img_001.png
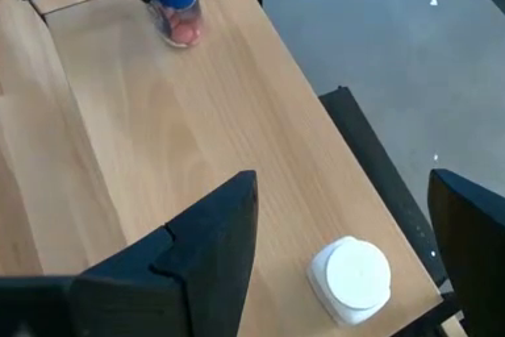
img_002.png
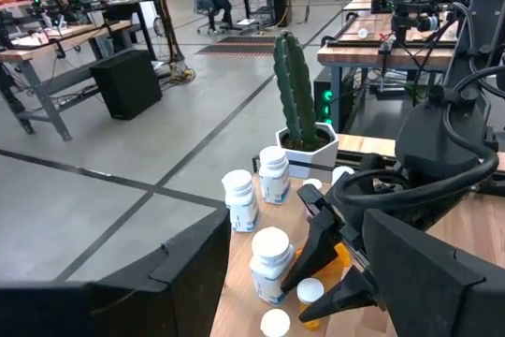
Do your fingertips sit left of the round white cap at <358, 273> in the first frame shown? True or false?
true
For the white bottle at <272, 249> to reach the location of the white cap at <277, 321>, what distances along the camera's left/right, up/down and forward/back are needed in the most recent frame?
0.5 cm to the right, then 5.6 cm down, then 4.0 cm back
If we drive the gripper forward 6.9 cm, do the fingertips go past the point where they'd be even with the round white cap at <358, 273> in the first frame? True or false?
false
